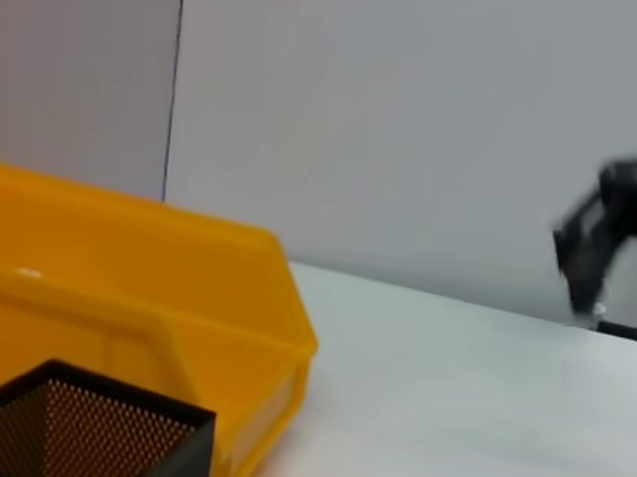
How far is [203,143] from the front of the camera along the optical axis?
825mm

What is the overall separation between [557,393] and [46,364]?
40.6 centimetres

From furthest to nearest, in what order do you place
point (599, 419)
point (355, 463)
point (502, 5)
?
point (502, 5) → point (599, 419) → point (355, 463)

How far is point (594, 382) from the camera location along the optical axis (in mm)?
676

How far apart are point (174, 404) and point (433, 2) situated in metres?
0.511

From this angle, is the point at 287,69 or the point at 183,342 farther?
the point at 287,69

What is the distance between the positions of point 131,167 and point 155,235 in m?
0.266

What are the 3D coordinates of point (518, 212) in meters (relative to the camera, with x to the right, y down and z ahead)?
(0.170, -0.022, 0.795)

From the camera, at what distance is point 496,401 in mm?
623

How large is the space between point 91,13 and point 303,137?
0.216 metres

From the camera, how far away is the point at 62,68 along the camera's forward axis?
2.092ft

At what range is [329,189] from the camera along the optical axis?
0.819 meters

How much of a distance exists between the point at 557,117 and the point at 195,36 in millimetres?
309

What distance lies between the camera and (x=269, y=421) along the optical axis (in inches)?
18.72

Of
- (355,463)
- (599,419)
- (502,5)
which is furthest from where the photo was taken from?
(502,5)

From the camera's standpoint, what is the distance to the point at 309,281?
79.1 cm

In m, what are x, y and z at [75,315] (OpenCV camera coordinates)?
(-0.103, 0.033, 0.403)

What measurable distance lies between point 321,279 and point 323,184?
0.278 ft

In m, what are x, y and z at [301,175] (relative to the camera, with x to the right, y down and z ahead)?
(-0.015, -0.055, 0.819)

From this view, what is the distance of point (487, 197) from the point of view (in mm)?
796

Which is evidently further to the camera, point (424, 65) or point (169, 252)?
point (424, 65)

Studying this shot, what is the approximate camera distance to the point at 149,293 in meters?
0.535

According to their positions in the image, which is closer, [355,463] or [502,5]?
[355,463]
